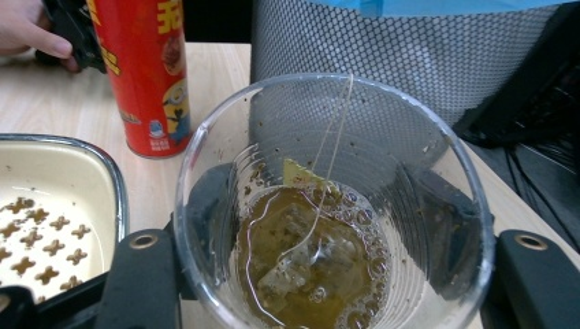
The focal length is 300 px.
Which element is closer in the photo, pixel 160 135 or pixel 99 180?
pixel 99 180

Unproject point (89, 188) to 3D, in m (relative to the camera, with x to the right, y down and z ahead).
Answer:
(-0.094, 0.011, 0.139)

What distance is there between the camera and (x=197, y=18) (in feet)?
3.855

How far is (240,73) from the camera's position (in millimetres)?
459

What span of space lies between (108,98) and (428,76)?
35.8 cm

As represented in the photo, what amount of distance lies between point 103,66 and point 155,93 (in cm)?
13.0

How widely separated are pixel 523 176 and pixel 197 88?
64.56 inches

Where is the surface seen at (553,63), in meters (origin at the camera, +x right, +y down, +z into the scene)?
(1.163, -0.442, 1.303)

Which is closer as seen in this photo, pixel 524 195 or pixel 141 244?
pixel 141 244

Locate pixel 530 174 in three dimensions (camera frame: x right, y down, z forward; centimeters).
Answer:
(118.7, 5.2, 145.5)

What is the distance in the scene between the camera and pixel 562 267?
0.200 ft

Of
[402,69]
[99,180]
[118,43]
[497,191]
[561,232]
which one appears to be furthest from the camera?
[561,232]

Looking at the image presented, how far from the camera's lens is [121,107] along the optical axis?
27.4cm

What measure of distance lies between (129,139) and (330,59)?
21.9cm

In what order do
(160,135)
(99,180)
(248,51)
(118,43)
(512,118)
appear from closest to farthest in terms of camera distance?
(99,180) < (118,43) < (160,135) < (248,51) < (512,118)

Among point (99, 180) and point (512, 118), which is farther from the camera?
point (512, 118)

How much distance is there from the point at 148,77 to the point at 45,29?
186 millimetres

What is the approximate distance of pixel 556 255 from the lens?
6.4cm

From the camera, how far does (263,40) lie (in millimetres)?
239

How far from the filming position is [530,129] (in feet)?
5.114

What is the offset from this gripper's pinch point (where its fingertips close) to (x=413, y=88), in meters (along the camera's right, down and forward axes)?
(0.074, -0.057, 0.085)

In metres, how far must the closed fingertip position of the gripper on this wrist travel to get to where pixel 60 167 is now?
0.121

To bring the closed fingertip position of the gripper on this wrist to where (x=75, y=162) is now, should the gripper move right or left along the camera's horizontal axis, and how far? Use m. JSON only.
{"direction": "left", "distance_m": 0.108}

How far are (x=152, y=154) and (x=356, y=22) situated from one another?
233 millimetres

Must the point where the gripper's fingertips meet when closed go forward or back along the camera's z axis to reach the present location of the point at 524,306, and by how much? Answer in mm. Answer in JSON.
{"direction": "back", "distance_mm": 57}

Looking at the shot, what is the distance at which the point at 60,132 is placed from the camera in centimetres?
31.2

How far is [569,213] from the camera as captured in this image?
130.8cm
